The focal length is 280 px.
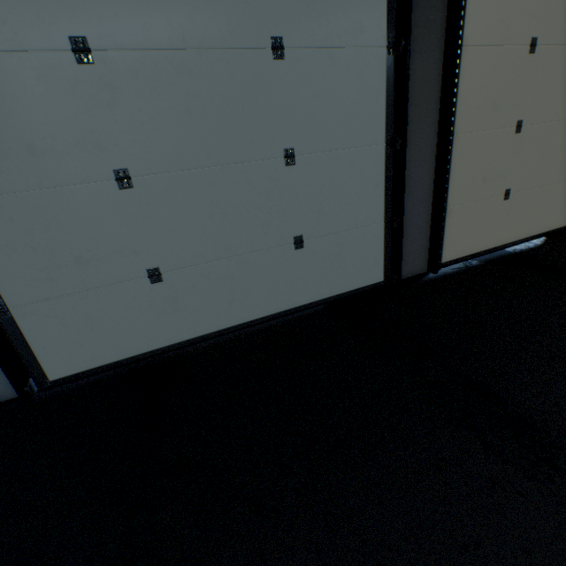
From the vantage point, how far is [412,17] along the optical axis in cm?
169

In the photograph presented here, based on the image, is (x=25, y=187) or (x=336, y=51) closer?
(x=25, y=187)

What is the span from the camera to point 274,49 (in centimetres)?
146

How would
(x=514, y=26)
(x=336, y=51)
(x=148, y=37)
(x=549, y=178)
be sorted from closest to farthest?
(x=148, y=37), (x=336, y=51), (x=514, y=26), (x=549, y=178)

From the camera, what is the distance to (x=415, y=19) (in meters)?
1.70

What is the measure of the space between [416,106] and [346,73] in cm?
59

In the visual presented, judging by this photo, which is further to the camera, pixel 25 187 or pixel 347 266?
pixel 347 266

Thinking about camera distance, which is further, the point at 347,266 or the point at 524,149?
the point at 524,149

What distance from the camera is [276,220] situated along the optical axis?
1764mm

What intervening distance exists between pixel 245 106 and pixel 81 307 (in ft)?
4.54

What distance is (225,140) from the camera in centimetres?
152

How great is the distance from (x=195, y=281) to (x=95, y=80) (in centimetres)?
104

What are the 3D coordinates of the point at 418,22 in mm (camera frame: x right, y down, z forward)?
(821, -1575, 1712)

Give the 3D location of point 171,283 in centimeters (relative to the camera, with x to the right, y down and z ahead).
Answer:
(-65, 0, 165)

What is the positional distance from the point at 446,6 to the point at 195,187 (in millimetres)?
1908

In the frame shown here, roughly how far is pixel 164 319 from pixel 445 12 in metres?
2.56

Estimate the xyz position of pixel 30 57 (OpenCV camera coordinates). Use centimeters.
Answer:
(-103, -92, 116)

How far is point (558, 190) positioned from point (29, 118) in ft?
13.0

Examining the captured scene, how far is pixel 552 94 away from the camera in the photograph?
7.40 ft

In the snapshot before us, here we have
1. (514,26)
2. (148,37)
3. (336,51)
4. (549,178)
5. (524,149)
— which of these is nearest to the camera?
(148,37)

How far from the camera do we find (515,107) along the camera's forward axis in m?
2.16

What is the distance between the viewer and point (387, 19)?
5.31 ft

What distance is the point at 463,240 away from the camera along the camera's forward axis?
243cm
